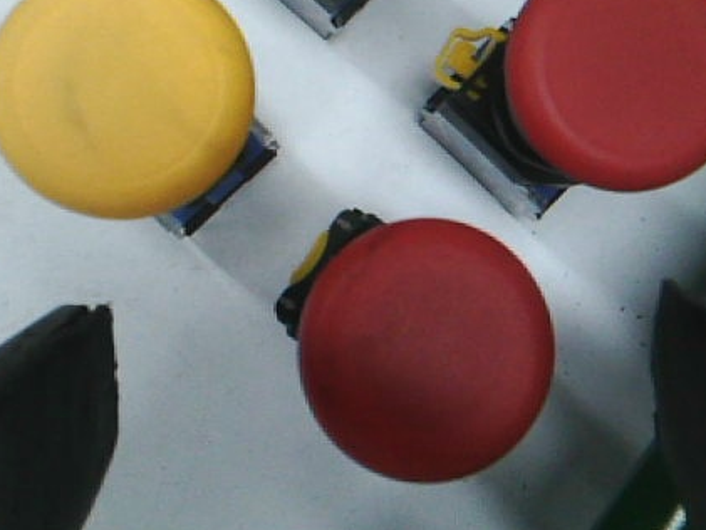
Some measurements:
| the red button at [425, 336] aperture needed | 37 millimetres |
